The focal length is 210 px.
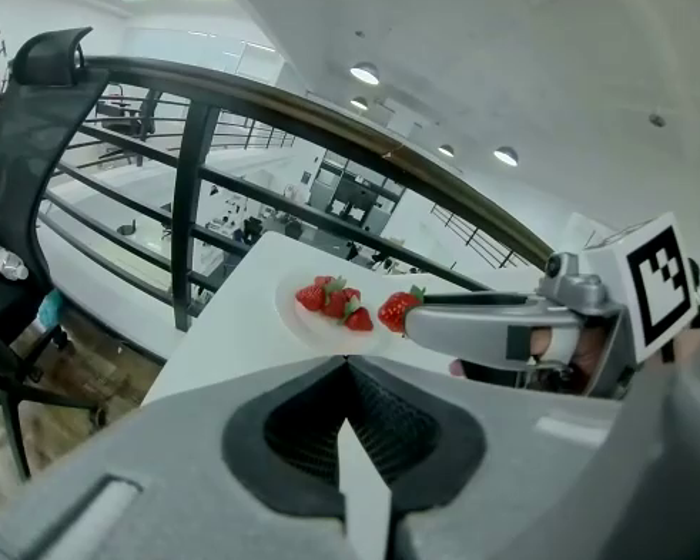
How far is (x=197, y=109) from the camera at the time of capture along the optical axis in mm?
330

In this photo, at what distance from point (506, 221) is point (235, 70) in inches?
226.07

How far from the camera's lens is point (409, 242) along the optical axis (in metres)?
7.808

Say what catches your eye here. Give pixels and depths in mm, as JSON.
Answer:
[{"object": "plate", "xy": [307, 319], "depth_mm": 255}, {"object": "held strawberry", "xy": [398, 311], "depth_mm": 148}]

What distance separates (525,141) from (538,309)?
6.013 meters

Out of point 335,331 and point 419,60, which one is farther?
point 419,60

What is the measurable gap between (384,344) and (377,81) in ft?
13.280

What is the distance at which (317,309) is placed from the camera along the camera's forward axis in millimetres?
268

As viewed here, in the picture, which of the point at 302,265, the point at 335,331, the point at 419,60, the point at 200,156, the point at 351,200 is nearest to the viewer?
the point at 335,331

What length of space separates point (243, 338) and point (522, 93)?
5095 mm

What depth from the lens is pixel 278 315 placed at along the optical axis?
0.243 m

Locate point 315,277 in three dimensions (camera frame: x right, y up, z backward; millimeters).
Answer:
(-49, 4, -308)

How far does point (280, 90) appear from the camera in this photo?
32.9 centimetres

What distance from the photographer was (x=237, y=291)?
244 millimetres

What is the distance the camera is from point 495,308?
117mm

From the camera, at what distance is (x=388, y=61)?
10.148 ft

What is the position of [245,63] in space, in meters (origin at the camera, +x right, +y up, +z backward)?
(-2.283, 4.638, -3.008)
